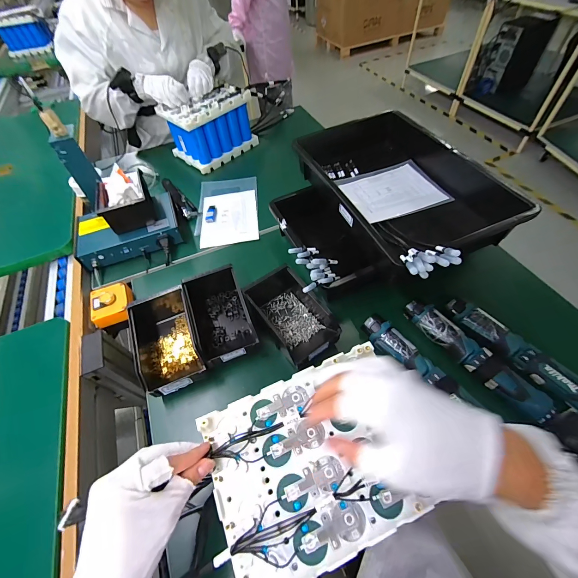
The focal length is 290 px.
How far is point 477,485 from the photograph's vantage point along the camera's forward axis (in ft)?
0.663

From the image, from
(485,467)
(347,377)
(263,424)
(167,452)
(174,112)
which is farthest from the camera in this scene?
(174,112)

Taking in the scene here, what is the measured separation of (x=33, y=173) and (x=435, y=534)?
2242 mm

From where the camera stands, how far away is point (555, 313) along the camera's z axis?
1.813 feet

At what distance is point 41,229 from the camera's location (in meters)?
1.581

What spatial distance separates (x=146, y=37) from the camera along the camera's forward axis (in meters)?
0.828

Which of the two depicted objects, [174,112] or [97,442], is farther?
[174,112]

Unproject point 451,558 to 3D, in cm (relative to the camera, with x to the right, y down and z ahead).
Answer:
(24.6, 40.9, 43.8)

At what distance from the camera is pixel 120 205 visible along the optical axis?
63.7 cm

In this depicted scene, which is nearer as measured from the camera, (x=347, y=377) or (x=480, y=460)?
(x=480, y=460)

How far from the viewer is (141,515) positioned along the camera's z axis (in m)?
0.246

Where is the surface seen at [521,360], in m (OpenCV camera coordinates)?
(0.386, 0.119, 0.480)

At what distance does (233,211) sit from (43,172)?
1.598 meters

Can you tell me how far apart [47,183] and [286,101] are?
163.4 centimetres

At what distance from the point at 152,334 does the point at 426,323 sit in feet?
1.758

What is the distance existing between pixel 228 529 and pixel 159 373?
1.035 ft

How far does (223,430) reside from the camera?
0.338m

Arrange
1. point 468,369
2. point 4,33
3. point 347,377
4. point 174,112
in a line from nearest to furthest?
point 347,377 < point 468,369 < point 174,112 < point 4,33

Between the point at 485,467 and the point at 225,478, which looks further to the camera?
the point at 225,478

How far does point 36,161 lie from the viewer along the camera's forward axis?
1620 millimetres

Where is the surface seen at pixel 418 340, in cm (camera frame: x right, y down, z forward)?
(24.1, 9.5, 53.8)

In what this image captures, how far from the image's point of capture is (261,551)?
0.274m

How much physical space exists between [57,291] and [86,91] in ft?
2.003
